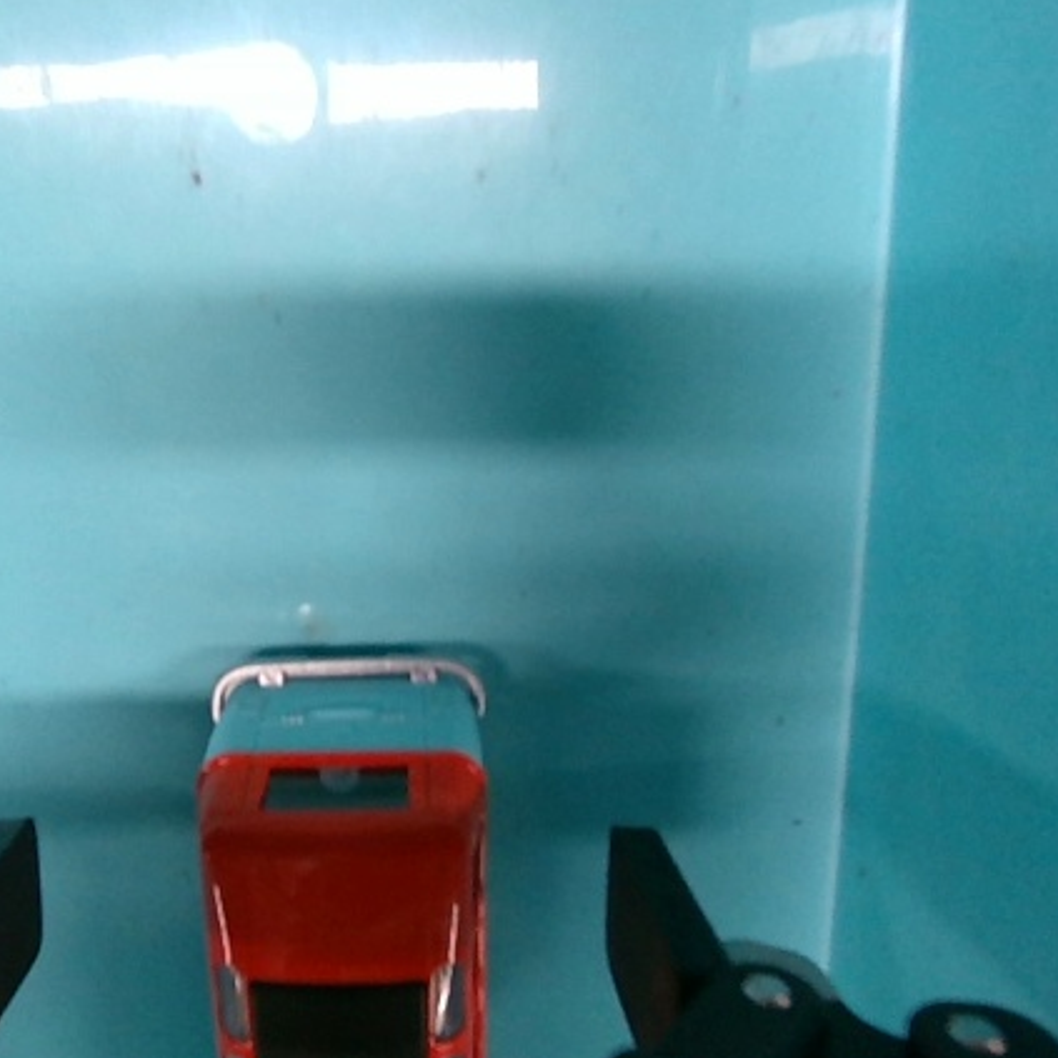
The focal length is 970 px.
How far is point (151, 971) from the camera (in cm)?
21.8
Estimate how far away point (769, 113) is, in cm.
16.6
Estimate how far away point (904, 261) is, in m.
0.170
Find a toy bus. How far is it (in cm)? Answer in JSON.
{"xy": [343, 771], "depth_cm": 16.0}
